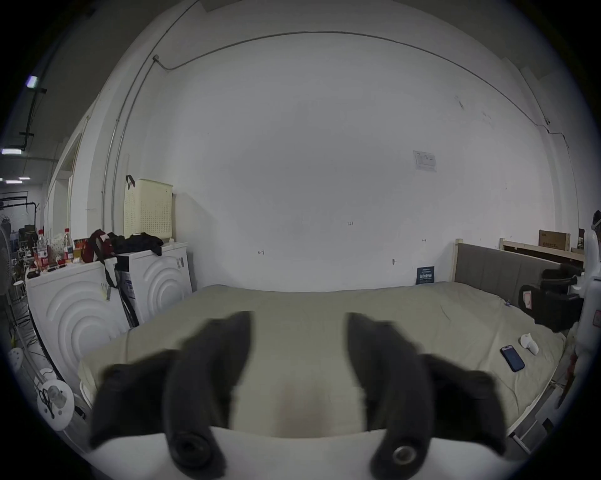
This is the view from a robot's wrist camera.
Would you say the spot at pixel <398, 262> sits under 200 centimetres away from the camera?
yes
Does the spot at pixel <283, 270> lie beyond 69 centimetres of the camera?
yes
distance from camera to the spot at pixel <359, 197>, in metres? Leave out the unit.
1.184
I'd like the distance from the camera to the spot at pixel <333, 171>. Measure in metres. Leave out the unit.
1.183
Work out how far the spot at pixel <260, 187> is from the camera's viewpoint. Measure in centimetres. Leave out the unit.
123.0
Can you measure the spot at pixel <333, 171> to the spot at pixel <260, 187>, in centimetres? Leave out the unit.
53.1
